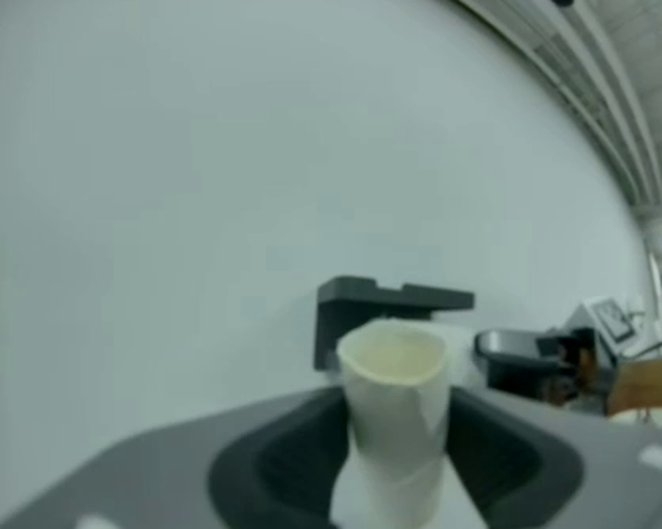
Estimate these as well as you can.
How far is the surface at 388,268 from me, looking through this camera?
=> 31.3 cm
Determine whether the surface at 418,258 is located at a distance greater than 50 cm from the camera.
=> Nope
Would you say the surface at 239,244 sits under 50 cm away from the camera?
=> Yep
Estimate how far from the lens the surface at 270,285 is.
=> 27.0 cm
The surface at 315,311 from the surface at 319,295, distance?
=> 2.0 cm
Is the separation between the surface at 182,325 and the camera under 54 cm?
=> Yep
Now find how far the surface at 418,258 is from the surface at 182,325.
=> 30.4 cm
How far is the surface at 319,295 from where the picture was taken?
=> 27.3 cm
